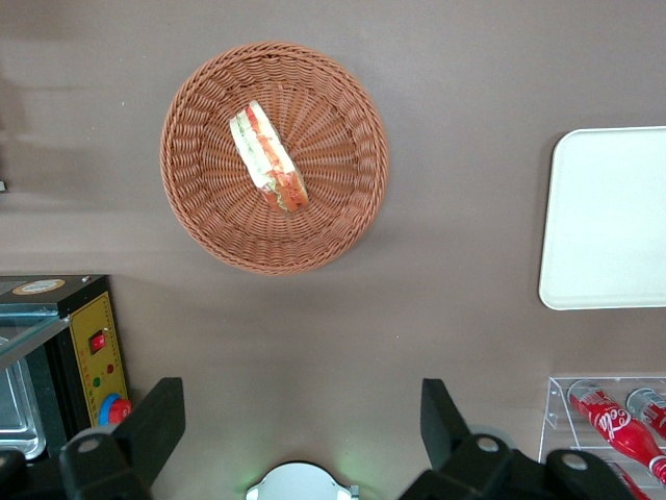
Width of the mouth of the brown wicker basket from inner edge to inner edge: 11 in
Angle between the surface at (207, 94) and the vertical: 29 deg
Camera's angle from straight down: 15 deg
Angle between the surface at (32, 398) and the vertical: 78 deg
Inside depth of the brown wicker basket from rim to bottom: 2 in
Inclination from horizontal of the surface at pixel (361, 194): 56 deg
